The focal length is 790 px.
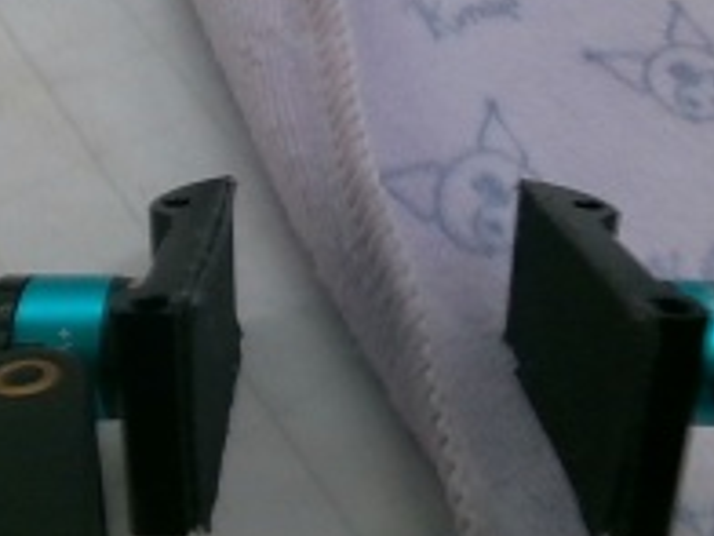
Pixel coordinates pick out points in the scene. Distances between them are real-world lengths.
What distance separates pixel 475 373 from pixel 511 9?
86mm

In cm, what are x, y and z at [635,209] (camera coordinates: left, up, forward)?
(-4.3, 0.9, 12.4)

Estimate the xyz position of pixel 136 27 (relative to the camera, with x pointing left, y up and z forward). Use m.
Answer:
(0.039, 0.043, 0.135)

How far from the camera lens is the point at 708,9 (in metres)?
0.170

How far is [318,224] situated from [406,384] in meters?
0.022

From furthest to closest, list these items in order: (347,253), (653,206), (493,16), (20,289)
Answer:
1. (493,16)
2. (653,206)
3. (347,253)
4. (20,289)

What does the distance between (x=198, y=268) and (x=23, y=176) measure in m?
0.055

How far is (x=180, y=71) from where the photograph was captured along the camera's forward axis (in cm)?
13.1

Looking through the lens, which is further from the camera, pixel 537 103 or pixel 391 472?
pixel 537 103

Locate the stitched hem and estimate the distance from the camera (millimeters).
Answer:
[347,191], 100 millimeters

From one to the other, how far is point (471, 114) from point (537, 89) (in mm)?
18

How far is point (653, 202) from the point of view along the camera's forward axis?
0.417 feet

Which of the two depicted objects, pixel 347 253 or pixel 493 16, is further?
pixel 493 16

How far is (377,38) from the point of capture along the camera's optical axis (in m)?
0.133

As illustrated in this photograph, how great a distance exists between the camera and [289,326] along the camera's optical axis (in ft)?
0.337

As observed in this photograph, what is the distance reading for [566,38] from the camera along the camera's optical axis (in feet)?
0.500

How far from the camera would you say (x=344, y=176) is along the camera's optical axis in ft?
0.331

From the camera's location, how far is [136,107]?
0.415ft
